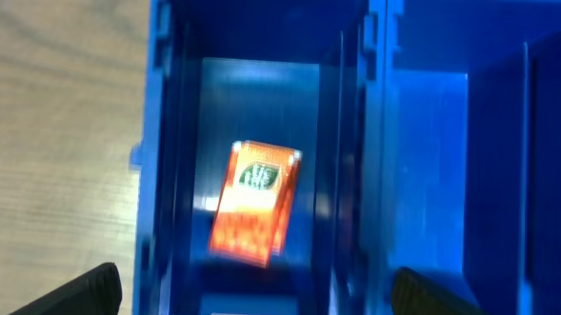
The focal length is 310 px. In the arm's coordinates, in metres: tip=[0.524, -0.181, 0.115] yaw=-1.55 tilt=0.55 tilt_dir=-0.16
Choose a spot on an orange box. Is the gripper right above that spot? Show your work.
Orange box: pixel (257, 195)
Where the gripper would land: (245, 251)
Error right in the image ≈ 0.006 m
Error up in the image ≈ 0.029 m
Image right, in the arm's axes = (cos(yaw), sin(yaw)) = (cos(-1.55), sin(-1.55)) = (0.021, -1.000)
Image up, in the arm's axes = (-sin(yaw), cos(yaw)) = (1.000, 0.021)
Move = error right × image right + error up × image up = 0.006 × (0.021, -1.000) + 0.029 × (1.000, 0.021) = (0.029, -0.005) m
New position = tip + move = (0.524, -0.181) + (0.029, -0.005) = (0.553, -0.186) m
Distance to move = √(0.029² + (-0.005)²) = 0.029 m
Lined up (within 0.02 m)? 0.029 ≥ 0.02, so no
